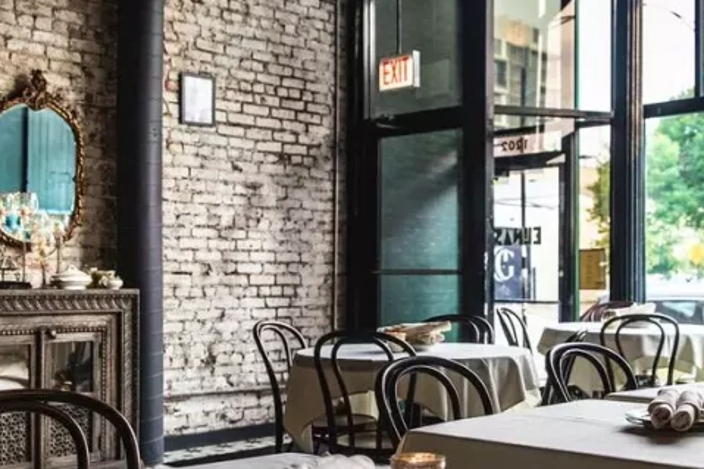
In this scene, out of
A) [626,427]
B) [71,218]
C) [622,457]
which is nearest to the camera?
[622,457]

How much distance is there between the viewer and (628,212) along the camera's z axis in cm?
754

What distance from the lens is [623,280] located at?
7.52m

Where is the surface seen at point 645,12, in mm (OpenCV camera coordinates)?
(2321, -1746, 7647)

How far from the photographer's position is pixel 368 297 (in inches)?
309

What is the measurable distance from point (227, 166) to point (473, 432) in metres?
5.19

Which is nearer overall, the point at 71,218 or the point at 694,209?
the point at 71,218

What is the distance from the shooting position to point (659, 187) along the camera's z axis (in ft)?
25.1

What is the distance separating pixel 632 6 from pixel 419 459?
680 cm

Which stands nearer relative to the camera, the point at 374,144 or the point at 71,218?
the point at 71,218

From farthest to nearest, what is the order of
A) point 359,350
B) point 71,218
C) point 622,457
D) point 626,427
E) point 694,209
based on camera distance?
1. point 694,209
2. point 71,218
3. point 359,350
4. point 626,427
5. point 622,457

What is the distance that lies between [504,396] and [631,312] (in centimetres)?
220

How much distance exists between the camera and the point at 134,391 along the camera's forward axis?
19.1 feet

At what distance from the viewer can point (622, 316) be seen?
552 centimetres

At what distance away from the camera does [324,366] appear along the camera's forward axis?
15.2 feet

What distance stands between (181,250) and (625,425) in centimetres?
499

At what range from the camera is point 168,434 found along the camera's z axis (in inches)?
267

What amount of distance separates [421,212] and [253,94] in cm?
163

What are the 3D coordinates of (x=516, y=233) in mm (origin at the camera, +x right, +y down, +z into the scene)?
(1319, -10, 7729)

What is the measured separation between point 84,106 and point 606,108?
3.94 m

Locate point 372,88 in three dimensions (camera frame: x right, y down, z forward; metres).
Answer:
(0.18, -1.18, 8.04)

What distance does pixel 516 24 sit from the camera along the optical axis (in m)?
7.85

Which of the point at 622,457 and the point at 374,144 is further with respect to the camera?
the point at 374,144
